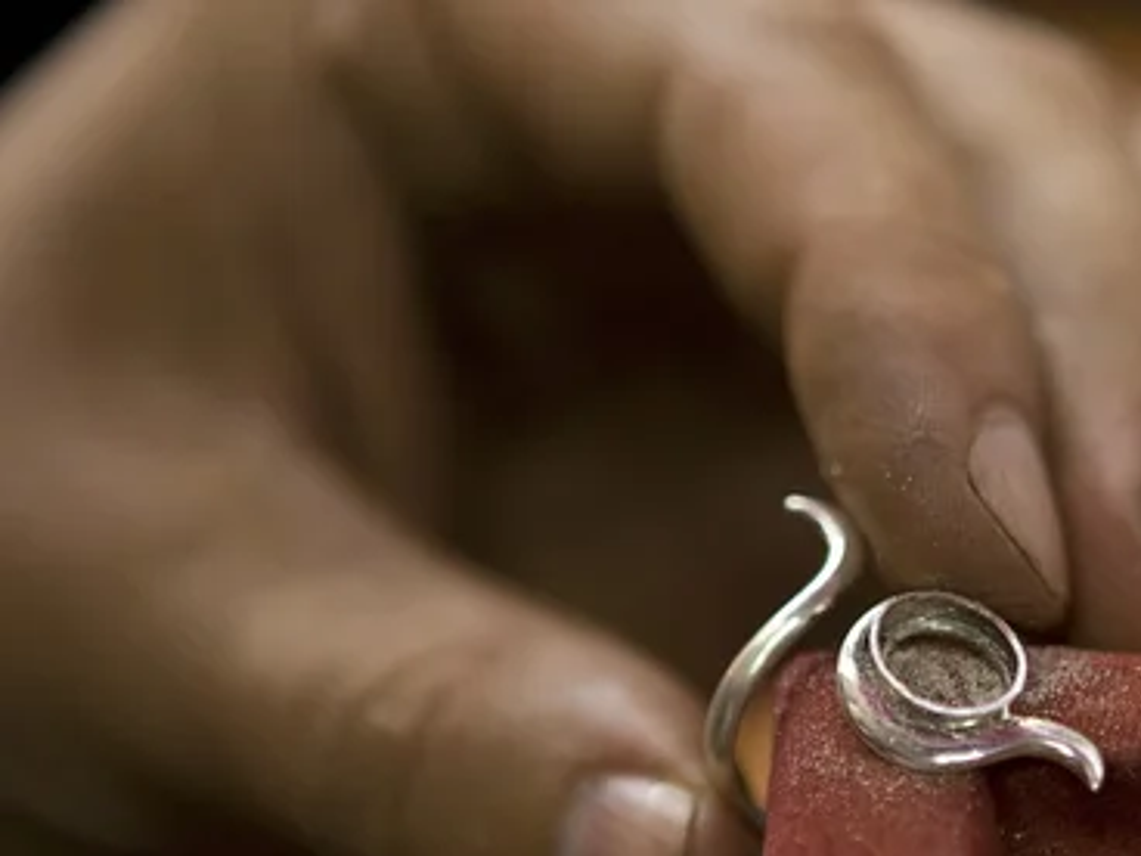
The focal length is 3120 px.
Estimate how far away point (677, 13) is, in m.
0.334
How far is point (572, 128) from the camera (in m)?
0.346
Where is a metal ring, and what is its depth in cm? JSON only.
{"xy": [888, 686], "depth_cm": 24.2}
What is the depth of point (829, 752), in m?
0.241
